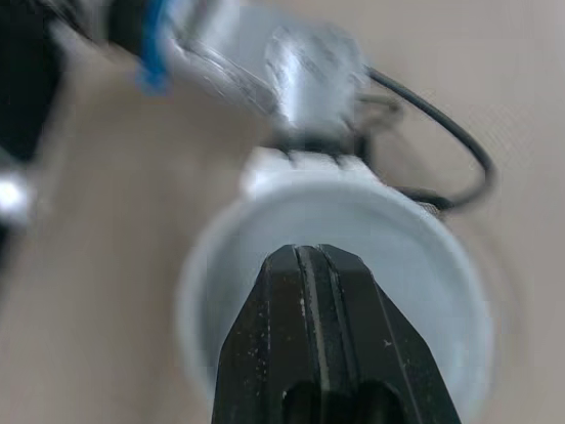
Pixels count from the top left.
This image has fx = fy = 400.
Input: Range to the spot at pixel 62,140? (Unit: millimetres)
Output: 274 mm from the camera.
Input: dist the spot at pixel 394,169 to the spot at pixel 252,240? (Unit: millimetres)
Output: I'd say 202 mm.
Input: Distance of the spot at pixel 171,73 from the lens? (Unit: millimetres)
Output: Maybe 243 mm.
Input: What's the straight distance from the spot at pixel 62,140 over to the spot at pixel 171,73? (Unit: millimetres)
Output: Close to 96 mm.
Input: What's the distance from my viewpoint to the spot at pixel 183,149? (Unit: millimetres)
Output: About 277 mm from the camera.
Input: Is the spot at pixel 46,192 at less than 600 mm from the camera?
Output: Yes.
